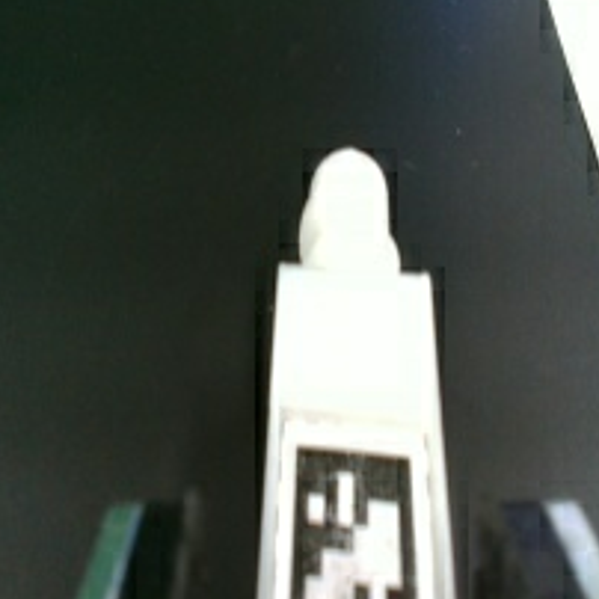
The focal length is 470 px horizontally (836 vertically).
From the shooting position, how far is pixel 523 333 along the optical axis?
0.125 meters

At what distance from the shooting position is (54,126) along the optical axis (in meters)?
0.155

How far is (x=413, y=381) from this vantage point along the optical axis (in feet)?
0.282

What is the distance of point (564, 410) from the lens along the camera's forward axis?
11.7 cm

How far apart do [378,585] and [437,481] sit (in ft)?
0.044

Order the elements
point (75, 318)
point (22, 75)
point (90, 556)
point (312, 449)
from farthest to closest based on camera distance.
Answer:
point (22, 75) > point (75, 318) > point (90, 556) > point (312, 449)

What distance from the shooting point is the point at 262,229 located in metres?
0.139

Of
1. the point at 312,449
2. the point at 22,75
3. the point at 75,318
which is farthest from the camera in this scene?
the point at 22,75

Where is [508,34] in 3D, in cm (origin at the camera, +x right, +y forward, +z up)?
(7.6, 16.9, 5.4)

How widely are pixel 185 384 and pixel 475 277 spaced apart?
8.1 centimetres

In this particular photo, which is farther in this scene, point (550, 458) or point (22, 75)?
point (22, 75)

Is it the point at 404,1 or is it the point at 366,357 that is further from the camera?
the point at 404,1

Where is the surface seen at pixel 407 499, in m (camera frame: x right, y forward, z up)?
(0.018, 0.077, -0.019)

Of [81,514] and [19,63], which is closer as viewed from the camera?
[81,514]

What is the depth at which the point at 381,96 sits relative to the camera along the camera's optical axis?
15.8 centimetres

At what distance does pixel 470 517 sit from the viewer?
10.8 cm

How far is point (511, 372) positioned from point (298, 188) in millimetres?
67

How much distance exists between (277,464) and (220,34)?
0.389 feet

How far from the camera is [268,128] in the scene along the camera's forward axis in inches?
6.04

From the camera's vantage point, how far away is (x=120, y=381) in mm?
122

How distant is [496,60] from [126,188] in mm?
127

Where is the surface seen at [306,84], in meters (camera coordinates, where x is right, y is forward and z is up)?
(0.003, 0.161, 0.042)
